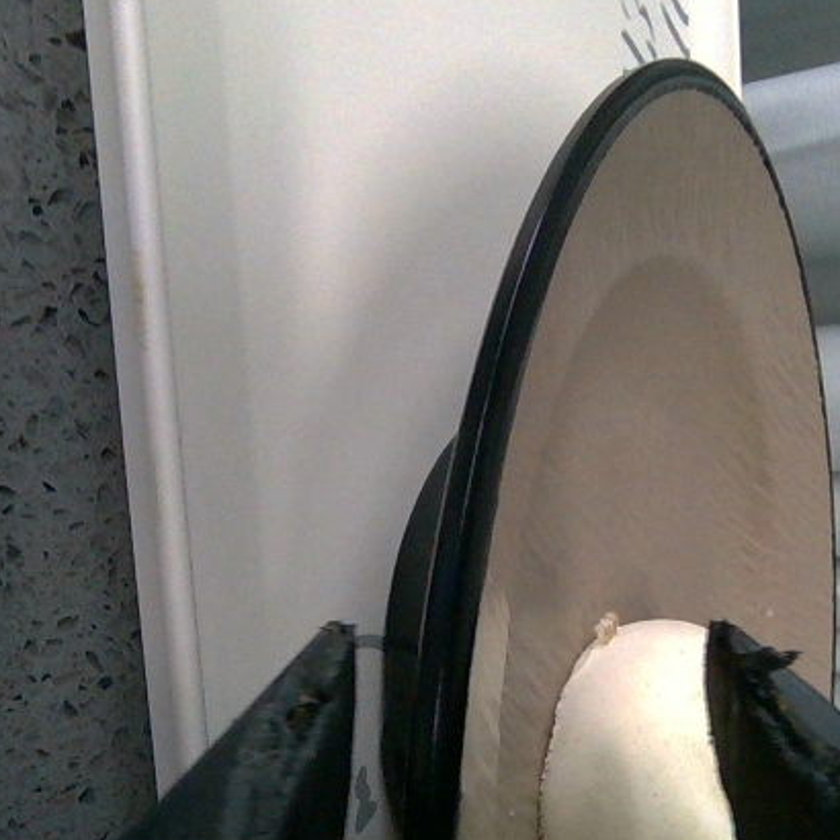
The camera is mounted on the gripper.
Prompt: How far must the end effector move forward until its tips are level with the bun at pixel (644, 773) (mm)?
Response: ~15 mm

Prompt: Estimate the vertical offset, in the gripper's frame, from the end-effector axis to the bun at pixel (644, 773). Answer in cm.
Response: down by 4.2 cm

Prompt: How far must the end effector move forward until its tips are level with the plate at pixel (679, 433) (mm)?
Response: ~102 mm

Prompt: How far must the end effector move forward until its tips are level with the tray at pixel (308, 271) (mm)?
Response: ~53 mm

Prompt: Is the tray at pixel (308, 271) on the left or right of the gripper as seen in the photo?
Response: left

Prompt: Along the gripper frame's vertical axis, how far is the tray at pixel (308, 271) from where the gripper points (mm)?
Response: up by 31 mm

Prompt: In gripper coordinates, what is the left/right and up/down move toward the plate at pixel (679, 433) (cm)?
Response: right by 4.8 cm, then down by 2.4 cm

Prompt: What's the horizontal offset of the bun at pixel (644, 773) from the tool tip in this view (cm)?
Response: right by 2.4 cm

